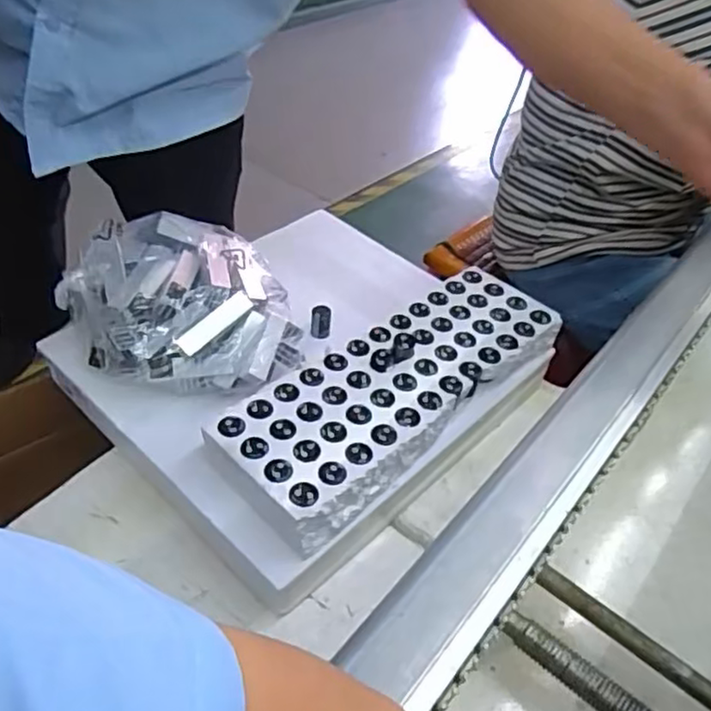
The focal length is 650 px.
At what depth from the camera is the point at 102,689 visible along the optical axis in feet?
0.553

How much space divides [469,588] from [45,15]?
1.996 feet

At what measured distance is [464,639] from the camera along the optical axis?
0.324 metres

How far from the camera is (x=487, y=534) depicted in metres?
0.364

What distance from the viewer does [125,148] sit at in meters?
0.744

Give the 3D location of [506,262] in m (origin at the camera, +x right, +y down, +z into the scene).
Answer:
(0.231, -0.143, 1.003)

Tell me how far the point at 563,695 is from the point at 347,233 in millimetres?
658

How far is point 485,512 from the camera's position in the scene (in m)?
0.376

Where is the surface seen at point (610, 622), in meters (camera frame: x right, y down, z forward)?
(0.166, 0.173, 0.425)

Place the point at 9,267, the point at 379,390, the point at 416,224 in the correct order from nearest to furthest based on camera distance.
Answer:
1. the point at 379,390
2. the point at 9,267
3. the point at 416,224

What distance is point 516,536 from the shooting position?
1.193ft

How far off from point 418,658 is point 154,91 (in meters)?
0.634

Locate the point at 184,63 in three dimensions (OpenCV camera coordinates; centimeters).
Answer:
(-17.5, -29.8, 66.7)

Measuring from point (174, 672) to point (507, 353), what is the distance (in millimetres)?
548

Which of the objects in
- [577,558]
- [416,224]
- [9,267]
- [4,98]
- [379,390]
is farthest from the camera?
[416,224]

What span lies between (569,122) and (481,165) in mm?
1856

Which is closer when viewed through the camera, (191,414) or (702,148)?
(702,148)

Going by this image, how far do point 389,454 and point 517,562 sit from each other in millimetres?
224

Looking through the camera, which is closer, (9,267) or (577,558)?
(577,558)

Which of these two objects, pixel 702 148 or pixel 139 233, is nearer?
pixel 702 148

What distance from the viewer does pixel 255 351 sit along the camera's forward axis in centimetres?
64.1

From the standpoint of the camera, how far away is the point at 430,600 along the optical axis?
1.086 feet

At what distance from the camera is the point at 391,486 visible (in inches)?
23.52
